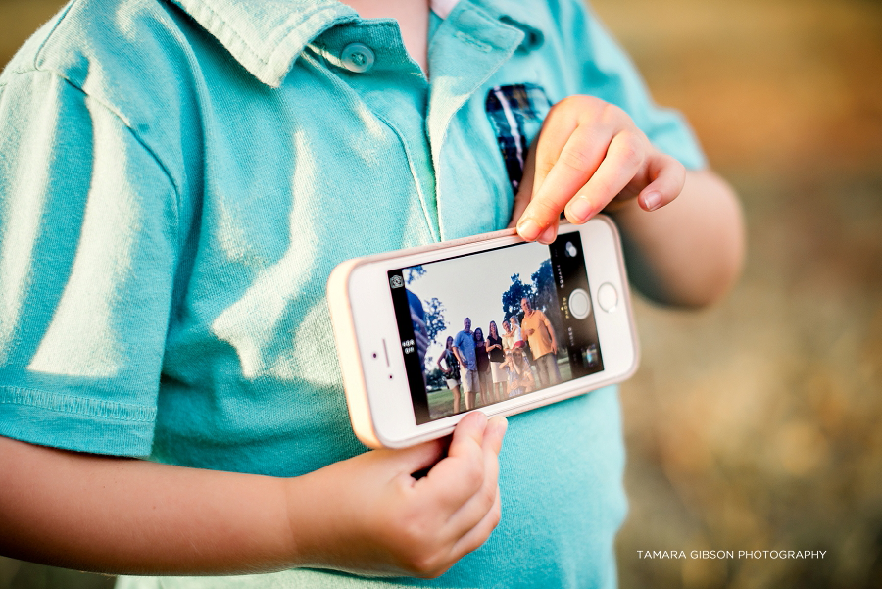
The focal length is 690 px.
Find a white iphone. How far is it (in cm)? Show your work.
Location: (480, 327)
Edges: (342, 363), (627, 295)
Size in the image = sqrt((627 - 342)^2 + (363 - 295)^2) = 293 px
Physical size ≈ 12.2 cm
Distance from the camera = focal length * physical size / size in the image = 690 * 12.2 / 293 = 28.7 cm
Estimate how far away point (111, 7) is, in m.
0.24
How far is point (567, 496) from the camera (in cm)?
30.5
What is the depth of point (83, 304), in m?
0.23
